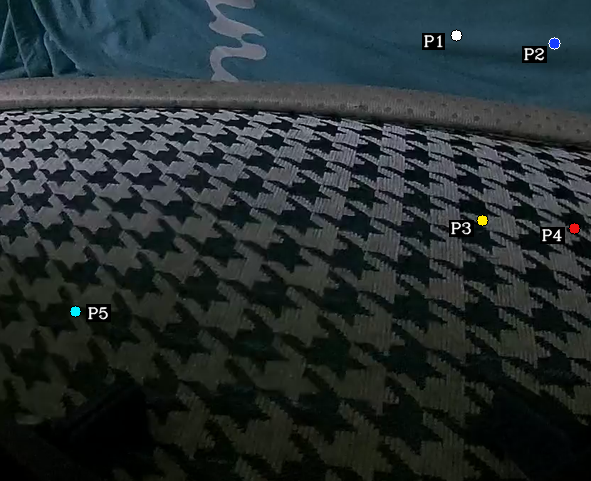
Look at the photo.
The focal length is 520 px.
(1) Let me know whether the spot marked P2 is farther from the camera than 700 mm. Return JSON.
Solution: {"estimate": false}
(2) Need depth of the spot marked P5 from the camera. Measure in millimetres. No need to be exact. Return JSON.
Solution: {"estimate_mm": 175}
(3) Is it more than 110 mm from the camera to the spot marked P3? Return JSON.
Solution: {"estimate": true}
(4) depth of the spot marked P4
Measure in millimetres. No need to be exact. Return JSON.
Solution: {"estimate_mm": 210}
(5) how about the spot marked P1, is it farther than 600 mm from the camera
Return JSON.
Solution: {"estimate": false}
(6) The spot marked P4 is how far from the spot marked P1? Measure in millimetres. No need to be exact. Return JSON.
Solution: {"estimate_mm": 154}
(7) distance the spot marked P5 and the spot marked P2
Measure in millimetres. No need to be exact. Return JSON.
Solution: {"estimate_mm": 306}
